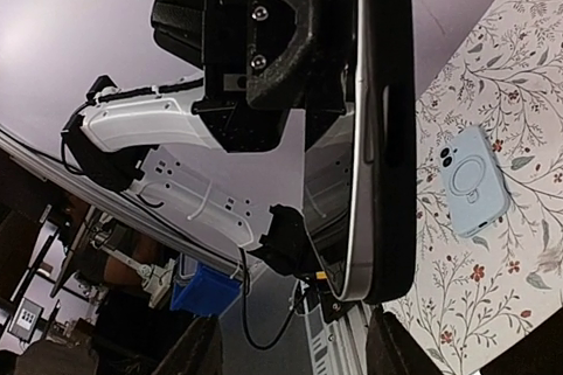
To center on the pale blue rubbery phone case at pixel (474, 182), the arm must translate right.
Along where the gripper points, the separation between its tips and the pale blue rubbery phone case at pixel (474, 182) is 0.309 metres.
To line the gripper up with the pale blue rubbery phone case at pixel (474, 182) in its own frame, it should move 0.225 metres to the right and 0.159 metres down.
